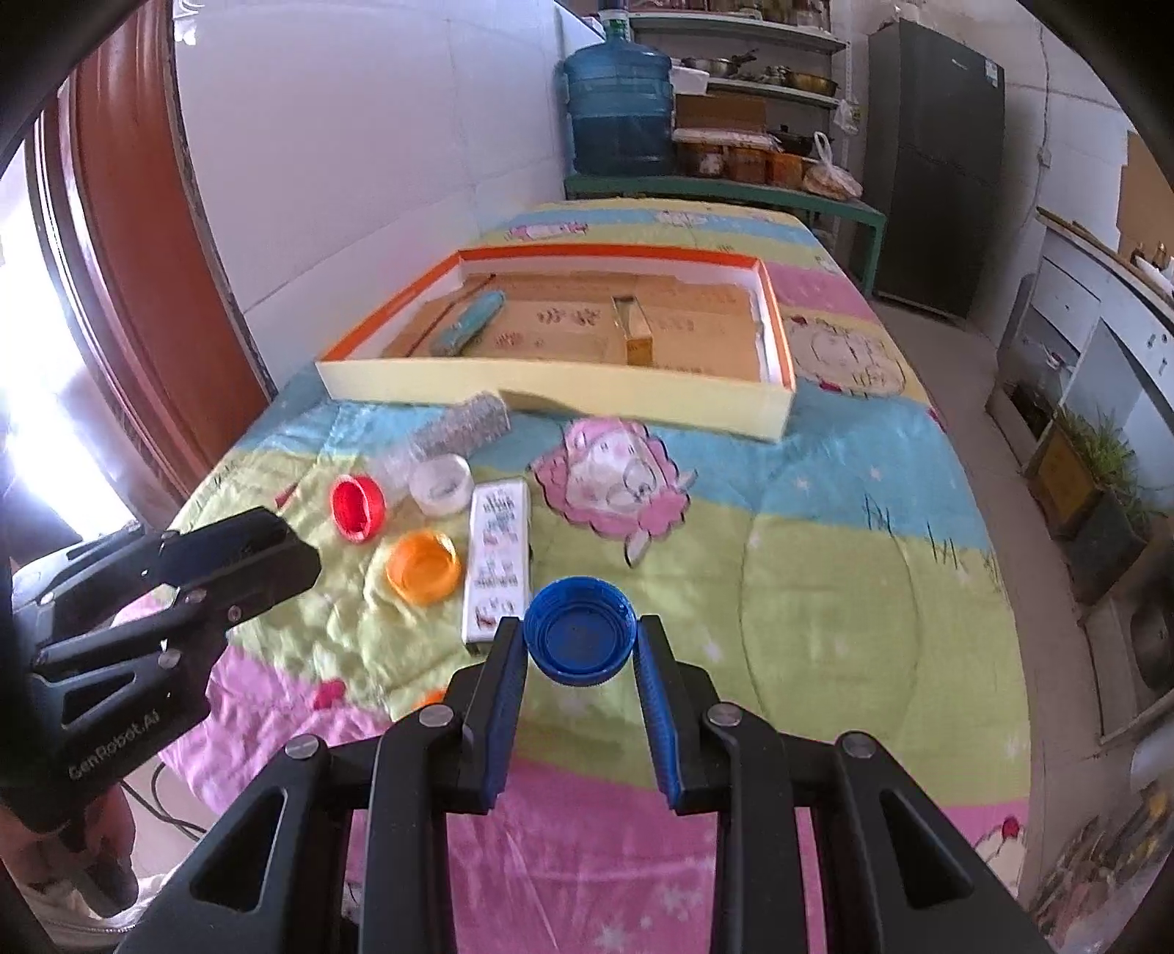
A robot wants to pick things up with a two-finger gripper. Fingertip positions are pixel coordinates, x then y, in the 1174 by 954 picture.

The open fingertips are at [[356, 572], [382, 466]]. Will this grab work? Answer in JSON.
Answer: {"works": false, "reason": "blocked"}

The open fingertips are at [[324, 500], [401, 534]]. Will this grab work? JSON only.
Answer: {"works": true}

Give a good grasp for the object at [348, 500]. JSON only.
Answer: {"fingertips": [[335, 547], [392, 481]]}

